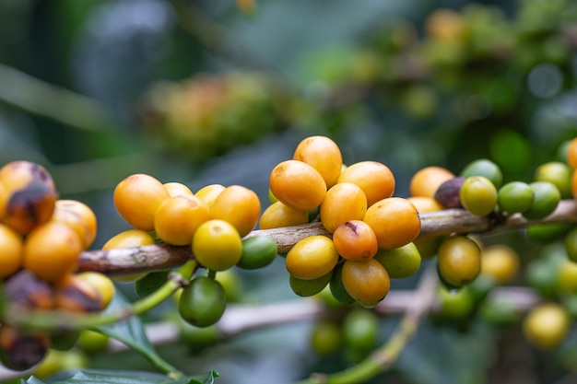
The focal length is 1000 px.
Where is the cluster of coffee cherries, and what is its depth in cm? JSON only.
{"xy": [347, 223], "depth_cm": 26.3}
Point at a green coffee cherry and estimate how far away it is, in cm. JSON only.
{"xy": [203, 302], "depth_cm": 26.0}
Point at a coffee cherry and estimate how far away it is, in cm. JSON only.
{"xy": [52, 250], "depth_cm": 22.9}
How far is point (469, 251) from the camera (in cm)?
29.3
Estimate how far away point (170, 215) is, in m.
0.25
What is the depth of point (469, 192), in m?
0.29
